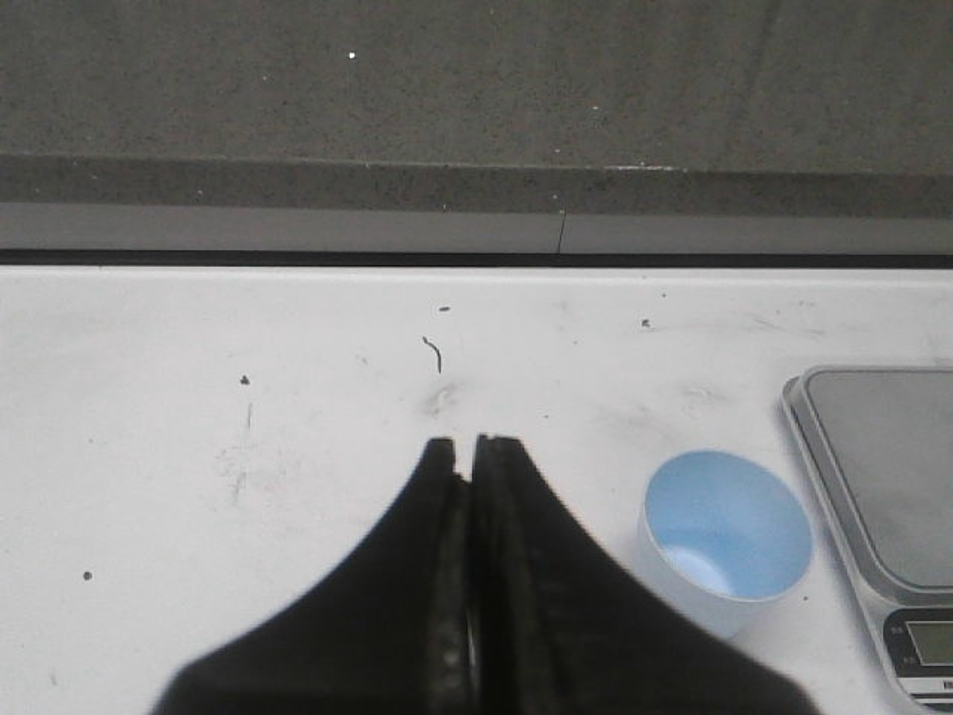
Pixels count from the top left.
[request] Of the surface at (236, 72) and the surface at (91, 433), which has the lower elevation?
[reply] surface at (91, 433)
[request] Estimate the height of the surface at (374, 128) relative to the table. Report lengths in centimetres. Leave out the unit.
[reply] 9.5
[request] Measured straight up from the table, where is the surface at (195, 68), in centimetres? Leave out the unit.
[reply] 9.6
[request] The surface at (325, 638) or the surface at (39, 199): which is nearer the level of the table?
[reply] surface at (39, 199)
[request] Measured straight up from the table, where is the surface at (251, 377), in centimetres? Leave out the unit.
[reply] 0.0
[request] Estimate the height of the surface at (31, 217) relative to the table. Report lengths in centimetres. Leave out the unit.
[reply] 4.0
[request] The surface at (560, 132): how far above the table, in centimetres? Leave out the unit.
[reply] 9.5
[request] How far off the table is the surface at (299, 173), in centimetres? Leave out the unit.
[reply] 8.6
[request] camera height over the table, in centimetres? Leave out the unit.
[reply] 37.2
